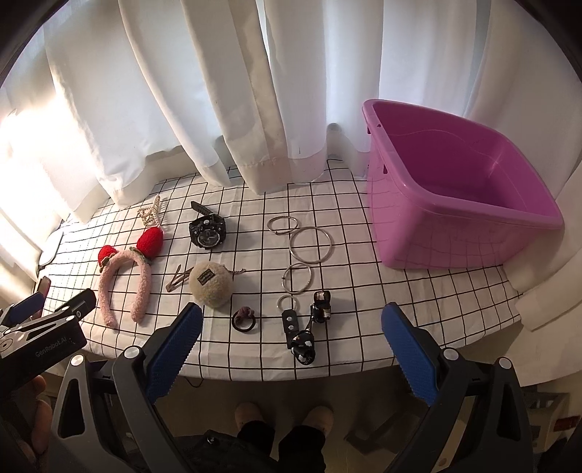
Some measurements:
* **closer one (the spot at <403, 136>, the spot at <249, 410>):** spot at <403, 136>
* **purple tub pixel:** <455, 233>
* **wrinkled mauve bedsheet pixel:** No wrinkled mauve bedsheet visible
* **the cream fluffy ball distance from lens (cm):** 30.5
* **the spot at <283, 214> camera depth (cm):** 41.5
